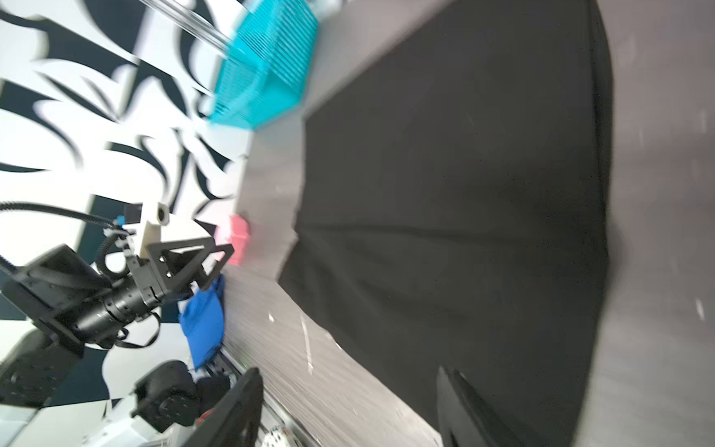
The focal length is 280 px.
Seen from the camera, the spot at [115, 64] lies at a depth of 63.4 cm.
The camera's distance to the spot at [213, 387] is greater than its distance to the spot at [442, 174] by 18.0 cm.
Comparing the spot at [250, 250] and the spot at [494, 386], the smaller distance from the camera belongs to the spot at [494, 386].
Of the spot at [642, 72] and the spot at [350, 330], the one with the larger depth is the spot at [350, 330].
